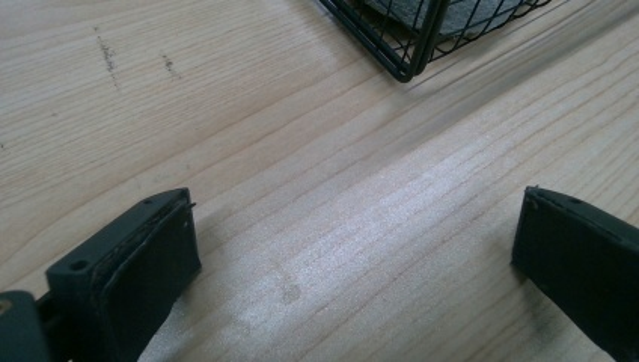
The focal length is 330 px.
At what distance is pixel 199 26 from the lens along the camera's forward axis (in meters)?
0.14

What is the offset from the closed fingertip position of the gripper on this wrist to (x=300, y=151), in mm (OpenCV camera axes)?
(-16, -18, 1)

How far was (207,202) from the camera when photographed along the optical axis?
10.6 cm

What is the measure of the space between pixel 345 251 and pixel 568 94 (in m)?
0.11

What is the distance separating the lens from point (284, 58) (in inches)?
5.29

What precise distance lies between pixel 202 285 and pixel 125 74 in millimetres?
93

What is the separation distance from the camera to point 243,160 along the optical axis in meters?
0.11

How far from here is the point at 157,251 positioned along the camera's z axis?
0.07 m

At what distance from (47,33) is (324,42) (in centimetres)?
12.1

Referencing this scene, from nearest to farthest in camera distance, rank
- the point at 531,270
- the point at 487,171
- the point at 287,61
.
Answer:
the point at 531,270
the point at 487,171
the point at 287,61

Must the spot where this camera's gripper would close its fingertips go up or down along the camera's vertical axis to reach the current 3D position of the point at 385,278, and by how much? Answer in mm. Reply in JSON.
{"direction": "down", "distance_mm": 21}

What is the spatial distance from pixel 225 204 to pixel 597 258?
96 millimetres

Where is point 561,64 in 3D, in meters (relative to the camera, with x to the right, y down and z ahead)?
(0.098, -0.047, 0.131)

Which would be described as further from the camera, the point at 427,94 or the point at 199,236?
the point at 427,94

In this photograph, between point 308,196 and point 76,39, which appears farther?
point 76,39

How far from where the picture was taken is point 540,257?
0.08m

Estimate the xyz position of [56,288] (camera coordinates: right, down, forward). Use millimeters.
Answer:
(-42, 17, 51)

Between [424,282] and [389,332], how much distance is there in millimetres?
17

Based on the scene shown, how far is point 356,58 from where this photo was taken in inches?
5.27

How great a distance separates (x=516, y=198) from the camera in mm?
105

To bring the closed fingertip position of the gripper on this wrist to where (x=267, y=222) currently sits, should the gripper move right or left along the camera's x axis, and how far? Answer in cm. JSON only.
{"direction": "left", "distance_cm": 2.6}

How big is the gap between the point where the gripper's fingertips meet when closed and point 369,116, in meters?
0.03

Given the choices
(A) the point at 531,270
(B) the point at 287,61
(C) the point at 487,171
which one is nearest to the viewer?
(A) the point at 531,270

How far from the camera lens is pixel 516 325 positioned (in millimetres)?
89

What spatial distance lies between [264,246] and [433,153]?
65 mm

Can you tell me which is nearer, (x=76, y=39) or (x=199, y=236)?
(x=199, y=236)

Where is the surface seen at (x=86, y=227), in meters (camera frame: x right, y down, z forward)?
(-0.073, 0.014, 0.102)
